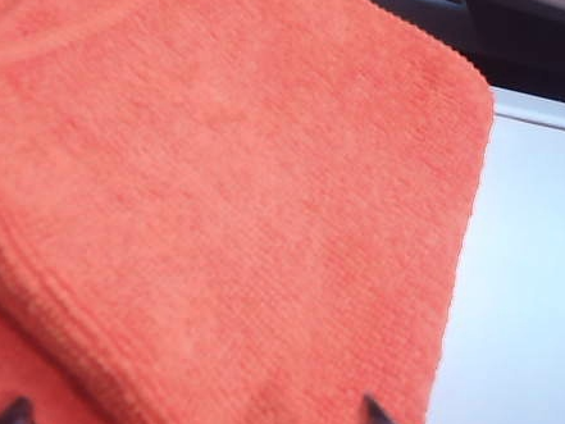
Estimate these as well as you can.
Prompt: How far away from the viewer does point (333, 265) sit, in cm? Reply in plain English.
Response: The range from the camera to point (333, 265) is 15.3 cm.

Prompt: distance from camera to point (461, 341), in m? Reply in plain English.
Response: Point (461, 341) lies at roughly 0.173 m from the camera.

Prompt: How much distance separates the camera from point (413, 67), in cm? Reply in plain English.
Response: Measured from the camera, point (413, 67) is 18.6 cm away.

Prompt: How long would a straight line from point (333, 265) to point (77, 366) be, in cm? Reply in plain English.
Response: From point (333, 265) to point (77, 366) it is 7.0 cm.

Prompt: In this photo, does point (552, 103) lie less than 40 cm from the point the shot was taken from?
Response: Yes.

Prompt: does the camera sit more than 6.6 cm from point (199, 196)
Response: Yes.

